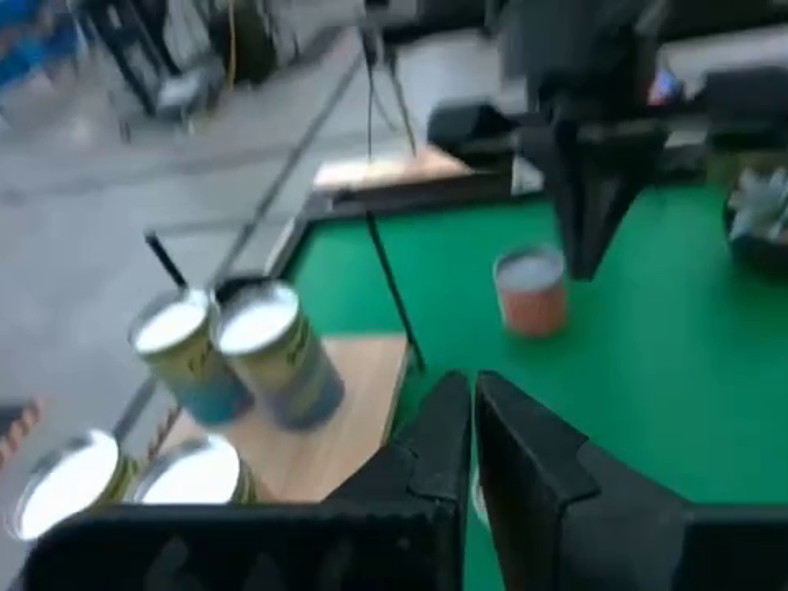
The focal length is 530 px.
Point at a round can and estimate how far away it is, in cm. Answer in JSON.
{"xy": [81, 476], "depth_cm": 31.1}
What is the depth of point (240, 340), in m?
0.367
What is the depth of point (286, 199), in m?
2.658
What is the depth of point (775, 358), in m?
0.415
